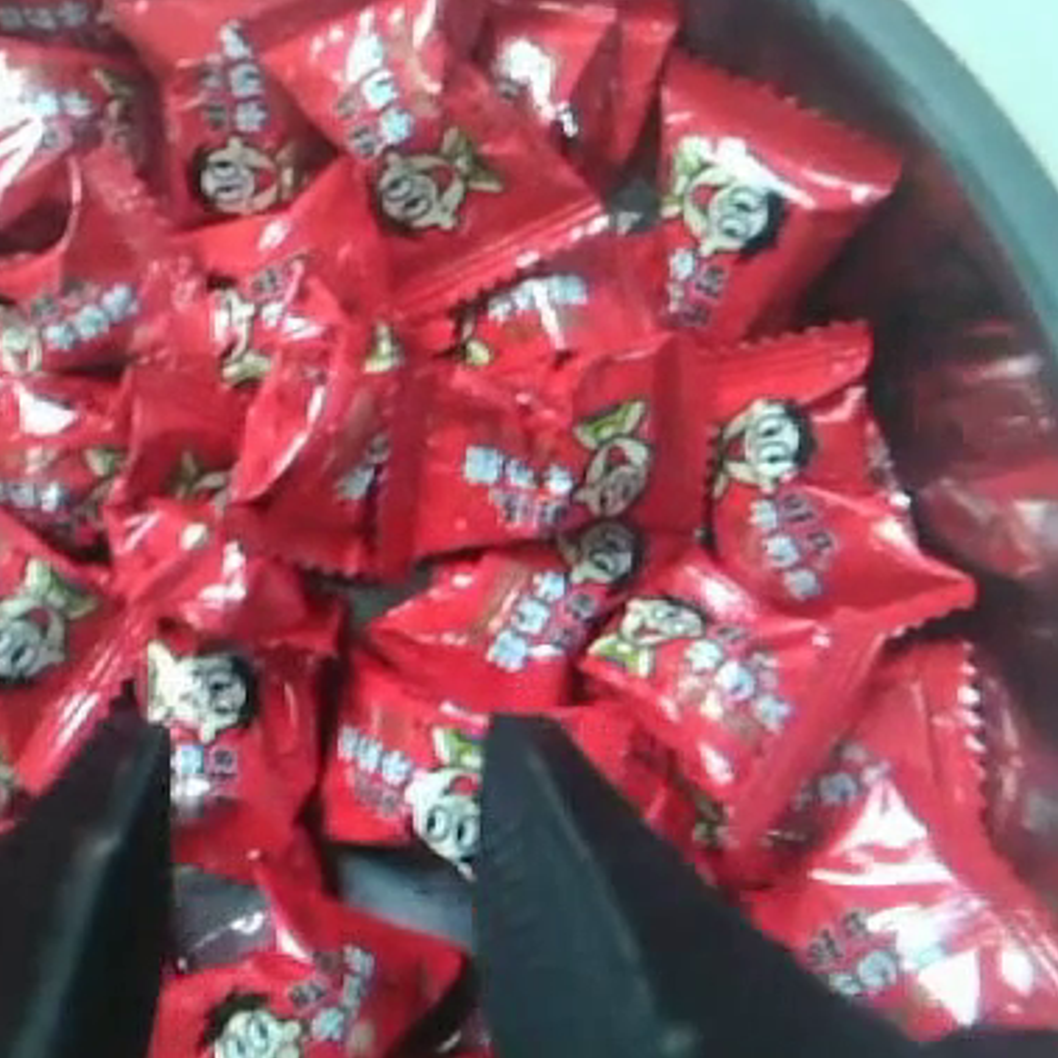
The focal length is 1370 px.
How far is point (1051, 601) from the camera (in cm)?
15.4
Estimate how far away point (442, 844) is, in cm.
15.8
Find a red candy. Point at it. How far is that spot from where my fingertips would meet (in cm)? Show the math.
Where the fingertips would meet: pixel (327, 811), depth ≈ 12.0 cm
Red candy: pixel (813, 526), depth ≈ 16.5 cm
Forward = object depth − fingertip depth = 16.5 − 12.0 = 4.5 cm
Right of the fingertips ≈ 5.8 cm
Down from the fingertips ≈ -2.2 cm
Total distance = √(forward² + right² + down²) = √(4.5² + 5.8² + (-2.2)²) = 7.7 cm
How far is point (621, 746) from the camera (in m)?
0.16
